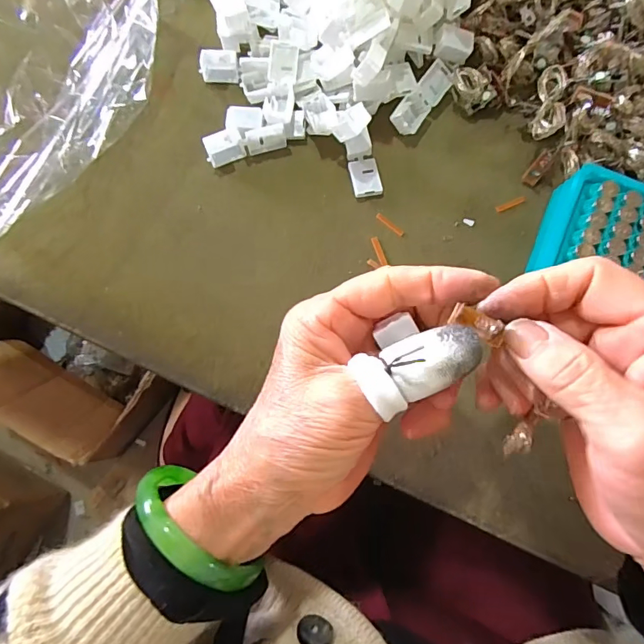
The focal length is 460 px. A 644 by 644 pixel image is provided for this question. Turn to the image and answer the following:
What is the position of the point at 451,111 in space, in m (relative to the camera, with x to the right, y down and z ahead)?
(0.095, -0.154, 0.334)

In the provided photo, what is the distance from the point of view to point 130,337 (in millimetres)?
292

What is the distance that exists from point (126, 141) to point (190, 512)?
25.6cm

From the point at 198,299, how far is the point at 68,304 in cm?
8.4

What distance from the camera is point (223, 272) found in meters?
0.30

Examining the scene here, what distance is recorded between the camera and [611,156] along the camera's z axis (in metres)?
0.31

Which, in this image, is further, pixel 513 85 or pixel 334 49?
pixel 513 85

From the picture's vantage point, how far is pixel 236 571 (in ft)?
0.70

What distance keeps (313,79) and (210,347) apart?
198 mm

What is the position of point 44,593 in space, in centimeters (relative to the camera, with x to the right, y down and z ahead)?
(-13.3, 13.1, 21.9)

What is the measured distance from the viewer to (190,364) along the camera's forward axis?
0.29 metres

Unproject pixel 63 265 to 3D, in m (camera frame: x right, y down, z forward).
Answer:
(-0.170, -0.037, 0.300)

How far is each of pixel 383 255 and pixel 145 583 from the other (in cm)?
22.4

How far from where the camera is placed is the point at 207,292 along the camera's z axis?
0.30 metres

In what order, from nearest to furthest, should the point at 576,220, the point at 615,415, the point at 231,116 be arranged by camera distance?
the point at 615,415 → the point at 576,220 → the point at 231,116

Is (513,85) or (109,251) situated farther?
(513,85)

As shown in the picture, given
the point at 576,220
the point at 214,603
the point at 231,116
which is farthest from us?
the point at 231,116

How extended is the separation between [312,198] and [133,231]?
0.12 metres

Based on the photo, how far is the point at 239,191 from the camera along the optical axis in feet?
1.04

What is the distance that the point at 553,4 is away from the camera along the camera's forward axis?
321 mm

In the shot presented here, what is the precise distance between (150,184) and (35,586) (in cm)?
24.4

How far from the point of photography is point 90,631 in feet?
0.68
